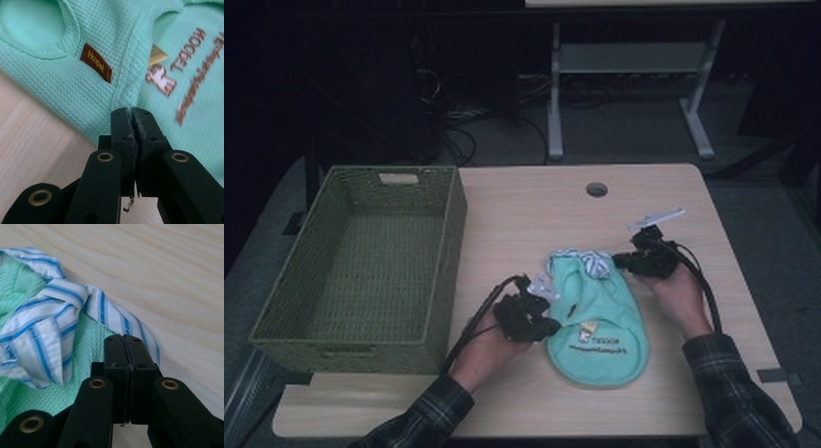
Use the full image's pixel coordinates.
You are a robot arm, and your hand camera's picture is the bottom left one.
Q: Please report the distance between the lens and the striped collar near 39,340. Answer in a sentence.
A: Seen from the camera, the striped collar near 39,340 lies at a depth of 0.094 m.
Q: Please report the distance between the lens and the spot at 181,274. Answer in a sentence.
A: Seen from the camera, the spot at 181,274 lies at a depth of 0.163 m.
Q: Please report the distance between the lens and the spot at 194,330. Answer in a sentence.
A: Seen from the camera, the spot at 194,330 lies at a depth of 0.143 m.
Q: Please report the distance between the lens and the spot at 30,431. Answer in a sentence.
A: Seen from the camera, the spot at 30,431 lies at a depth of 0.052 m.
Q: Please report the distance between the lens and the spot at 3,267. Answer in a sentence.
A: Seen from the camera, the spot at 3,267 lies at a depth of 0.142 m.
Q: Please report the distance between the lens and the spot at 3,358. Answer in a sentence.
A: Seen from the camera, the spot at 3,358 lies at a depth of 0.093 m.
